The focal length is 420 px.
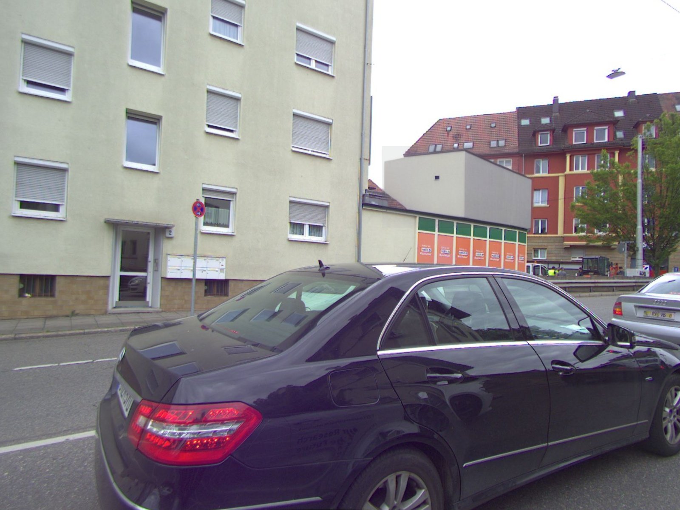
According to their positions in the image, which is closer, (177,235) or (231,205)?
(177,235)

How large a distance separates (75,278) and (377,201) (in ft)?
33.7

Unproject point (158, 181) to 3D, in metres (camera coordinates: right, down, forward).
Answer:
(-5.13, -2.00, 11.67)

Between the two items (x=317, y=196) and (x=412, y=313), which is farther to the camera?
(x=317, y=196)

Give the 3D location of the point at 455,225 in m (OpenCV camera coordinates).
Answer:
(5.17, -1.27, 18.99)

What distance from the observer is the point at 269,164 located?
13.7 metres

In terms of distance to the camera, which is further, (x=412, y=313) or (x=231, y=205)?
(x=231, y=205)

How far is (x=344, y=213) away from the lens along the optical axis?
15437mm

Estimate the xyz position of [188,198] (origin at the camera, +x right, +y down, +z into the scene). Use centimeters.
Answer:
(-447, -161, 1214)

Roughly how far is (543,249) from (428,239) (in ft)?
118

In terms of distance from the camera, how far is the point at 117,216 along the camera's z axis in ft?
36.1

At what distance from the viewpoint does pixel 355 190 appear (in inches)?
617

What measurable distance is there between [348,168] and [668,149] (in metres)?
20.5

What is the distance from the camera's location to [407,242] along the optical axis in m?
17.3

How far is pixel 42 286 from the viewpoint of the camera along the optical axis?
10189mm

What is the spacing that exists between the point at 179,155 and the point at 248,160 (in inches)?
83.9

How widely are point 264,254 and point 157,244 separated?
3.30m

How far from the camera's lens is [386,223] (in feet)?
54.8

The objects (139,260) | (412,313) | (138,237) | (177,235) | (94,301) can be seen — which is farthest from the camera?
(138,237)

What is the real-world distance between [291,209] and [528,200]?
1651 inches

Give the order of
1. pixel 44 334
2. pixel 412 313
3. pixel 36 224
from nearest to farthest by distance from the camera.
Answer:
pixel 412 313 → pixel 44 334 → pixel 36 224

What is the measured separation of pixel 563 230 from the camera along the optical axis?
4672 cm

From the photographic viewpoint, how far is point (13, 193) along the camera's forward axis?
9.87 metres
